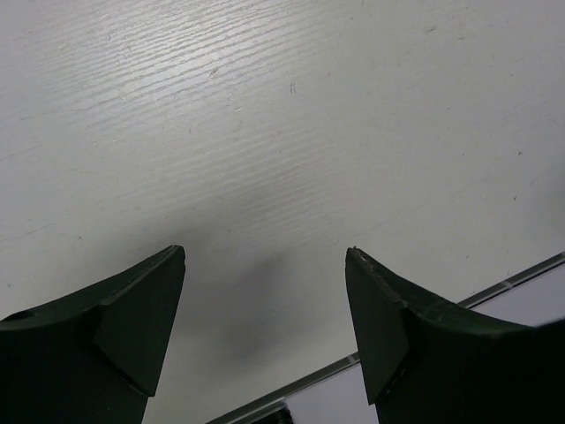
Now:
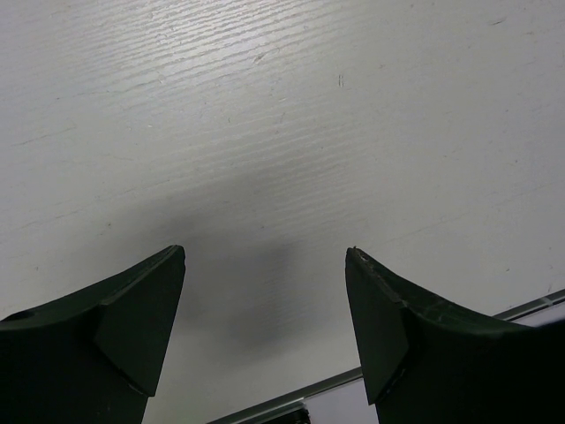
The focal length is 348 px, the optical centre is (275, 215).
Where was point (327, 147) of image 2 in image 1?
[285, 150]
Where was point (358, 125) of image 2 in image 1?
[313, 129]
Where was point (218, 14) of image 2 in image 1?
[172, 34]
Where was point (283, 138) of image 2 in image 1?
[243, 144]
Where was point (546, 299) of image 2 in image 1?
[507, 282]
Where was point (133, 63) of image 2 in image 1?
[95, 82]
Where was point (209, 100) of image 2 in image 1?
[170, 113]
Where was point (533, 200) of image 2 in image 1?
[483, 189]
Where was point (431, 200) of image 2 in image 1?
[388, 195]
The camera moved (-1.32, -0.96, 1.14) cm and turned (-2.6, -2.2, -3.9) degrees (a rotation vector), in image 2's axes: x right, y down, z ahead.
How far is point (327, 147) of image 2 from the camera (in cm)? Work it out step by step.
Same point in image 1: (285, 150)
Lens distortion: small
Without the rotation = (285, 150) rotated by (2.6, 2.2, 3.9) degrees = (304, 135)
Disparity in x = 304 - 327 = -23 px
Pixels from centre = 304 - 275 = 29 px
Depth = (focal length × move right - pixels from centre × move ahead) / disparity = (348 × (-1.32) - 29 × 1.14) / (-23) = (-459.36 - 33.06) / (-23) = -492.42 / (-23) = 21.4 cm
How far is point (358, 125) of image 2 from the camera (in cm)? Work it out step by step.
Same point in image 1: (313, 129)
Lens distortion: small
Without the rotation = (313, 129) rotated by (2.6, 2.2, 3.9) degrees = (334, 115)
Disparity in x = 334 - 358 = -24 px
Pixels from centre = 334 - 275 = 59 px
Depth = (focal length × move right - pixels from centre × move ahead) / disparity = (348 × (-1.32) - 59 × 1.14) / (-24) = (-459.36 - 67.26) / (-24) = -526.62 / (-24) = 21.9 cm
